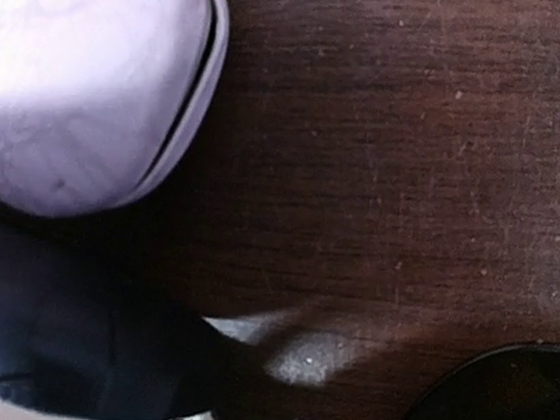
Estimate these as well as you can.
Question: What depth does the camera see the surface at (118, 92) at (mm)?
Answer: The camera is 71 mm from the surface at (118, 92).

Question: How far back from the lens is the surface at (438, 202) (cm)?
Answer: Depth: 8.2 cm.

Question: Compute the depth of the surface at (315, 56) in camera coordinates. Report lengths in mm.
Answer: About 85 mm.

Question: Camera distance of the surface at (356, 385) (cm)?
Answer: 9.3 cm from the camera.

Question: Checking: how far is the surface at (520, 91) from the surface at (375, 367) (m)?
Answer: Estimated: 0.060 m.

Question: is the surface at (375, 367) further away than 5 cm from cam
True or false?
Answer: true

